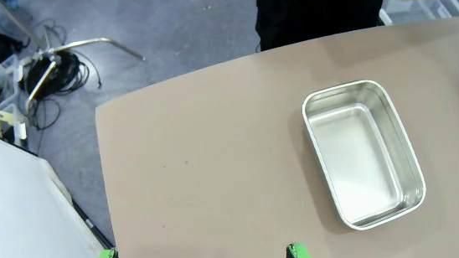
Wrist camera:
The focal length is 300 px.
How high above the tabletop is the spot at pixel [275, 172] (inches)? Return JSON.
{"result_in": 0.0}
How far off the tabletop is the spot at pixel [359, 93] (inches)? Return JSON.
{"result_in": 0.9}
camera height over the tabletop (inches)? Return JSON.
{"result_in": 15.9}
